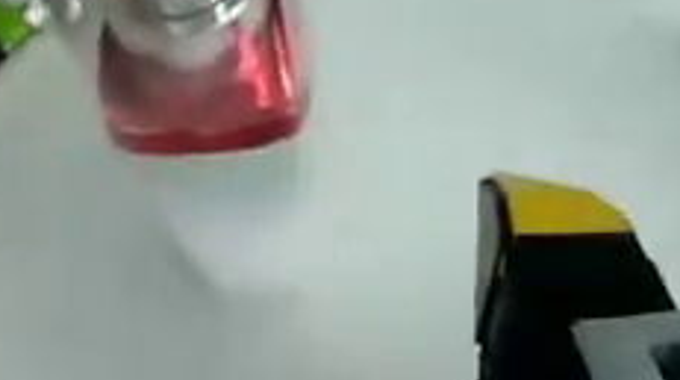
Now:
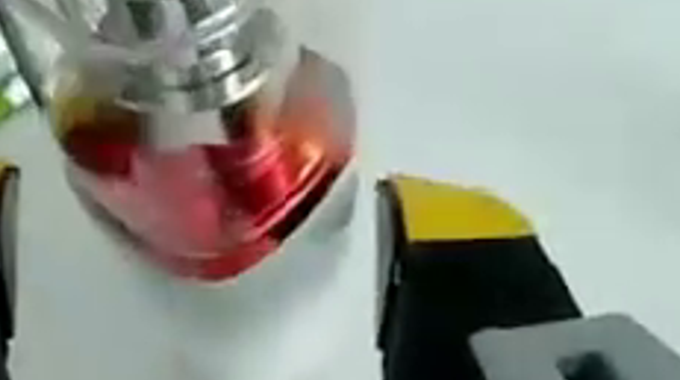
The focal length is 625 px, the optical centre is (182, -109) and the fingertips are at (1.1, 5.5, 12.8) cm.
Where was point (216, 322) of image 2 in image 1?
[207, 222]
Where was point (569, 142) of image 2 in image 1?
[538, 62]
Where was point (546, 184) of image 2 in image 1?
[514, 101]
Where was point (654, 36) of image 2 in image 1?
out of view
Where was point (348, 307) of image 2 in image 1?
[328, 218]
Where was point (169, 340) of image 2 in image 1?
[166, 235]
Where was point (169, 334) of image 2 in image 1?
[166, 230]
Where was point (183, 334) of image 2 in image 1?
[179, 231]
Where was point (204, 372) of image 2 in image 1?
[197, 265]
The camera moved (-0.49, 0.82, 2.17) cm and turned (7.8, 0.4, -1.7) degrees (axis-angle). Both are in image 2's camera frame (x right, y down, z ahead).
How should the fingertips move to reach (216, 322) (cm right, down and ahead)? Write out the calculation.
In image 1: (207, 222)
Lens distortion: too large to triangulate
Estimated depth ≈ 16.2 cm
Right of the camera ≈ 1.1 cm
Down from the camera ≈ 13.5 cm
From the fingertips = (right, down, depth) - fingertips = (1.1, 13.5, 16.2) - (1.1, 5.5, 12.8) = (0.0, 8.0, 3.4) cm
Between the fingers? no
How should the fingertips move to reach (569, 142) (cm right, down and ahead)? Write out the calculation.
In image 1: (538, 62)
Lens distortion: too large to triangulate
Estimated depth ≈ 18.8 cm
Right of the camera ≈ 14.5 cm
Down from the camera ≈ 9.4 cm
From the fingertips = (right, down, depth) - fingertips = (14.5, 9.4, 18.8) - (1.1, 5.5, 12.8) = (13.4, 3.9, 6.0) cm
Between the fingers? no
